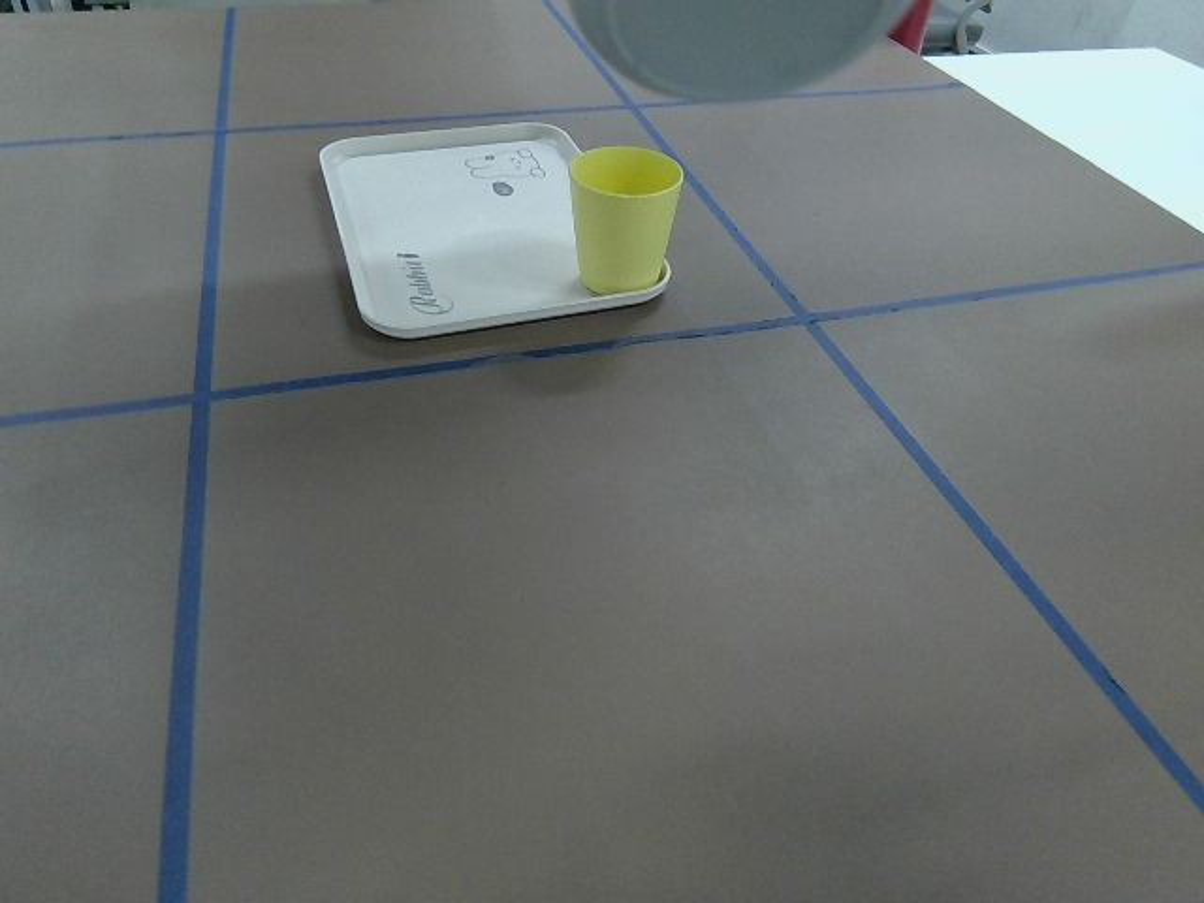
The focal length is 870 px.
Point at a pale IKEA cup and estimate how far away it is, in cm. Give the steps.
Pixel: (608, 215)
Edge pixels: (626, 147), (626, 290)
Apparent size = 290 − 147 = 143 px
Actual size ≈ 10.0 cm
Distance = focal length × actual size ÷ apparent size = 870 × 10.0 ÷ 143 = 60.8 cm
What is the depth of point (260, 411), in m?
0.51
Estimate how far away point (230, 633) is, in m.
0.39
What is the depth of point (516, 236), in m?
0.68
